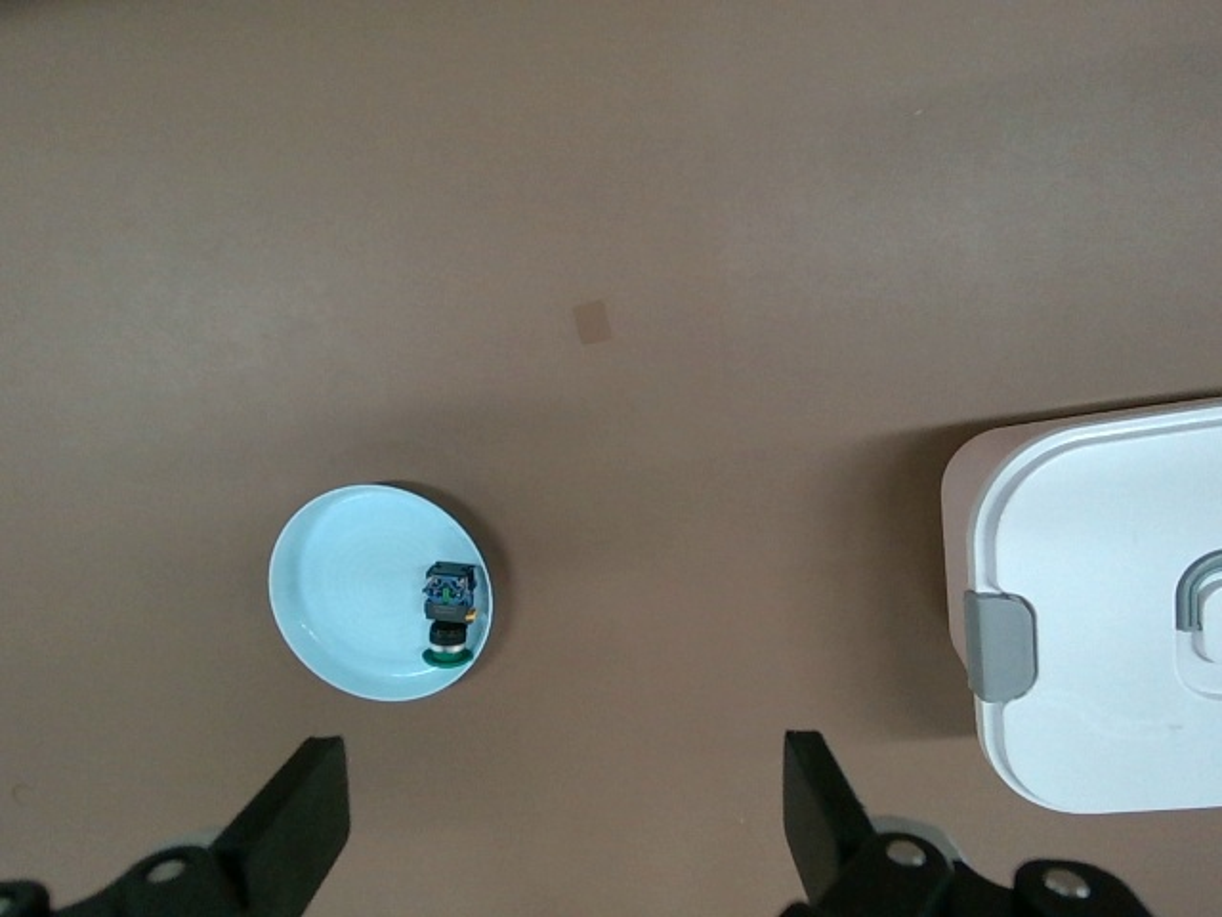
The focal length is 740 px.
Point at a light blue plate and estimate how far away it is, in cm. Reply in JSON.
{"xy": [354, 554], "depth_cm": 59.8}
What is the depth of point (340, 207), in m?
0.546
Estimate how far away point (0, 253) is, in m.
0.579
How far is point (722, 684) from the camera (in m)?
0.598
